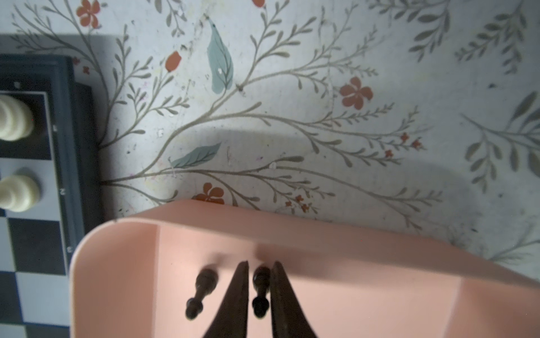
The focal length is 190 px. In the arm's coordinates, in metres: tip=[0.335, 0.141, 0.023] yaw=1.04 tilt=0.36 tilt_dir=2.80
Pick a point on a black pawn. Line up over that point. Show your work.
Black pawn: pixel (261, 275)
Spot straight below the gripper: (259, 259)
Offset right in the picture ≈ 0.001 m
Offset up in the picture ≈ -0.006 m
Picture right, in the arm's axes = (cos(yaw), sin(yaw)) = (cos(1.04), sin(1.04)) = (0.506, 0.862)
Picture up, in the arm's axes = (-sin(yaw), cos(yaw)) = (-0.862, 0.506)
Move = offset right · picture right + offset up · picture up = 0.001 · (0.506, 0.862) + (-0.006) · (-0.862, 0.506) = (0.006, -0.002) m
Target = tip + move = (0.335, 0.141) + (0.006, -0.002) = (0.341, 0.139) m
Distance to move = √(0.006² + (-0.002)²) = 0.006 m
Lined up already (within 0.02 m)? 0.006 < 0.02, so yes
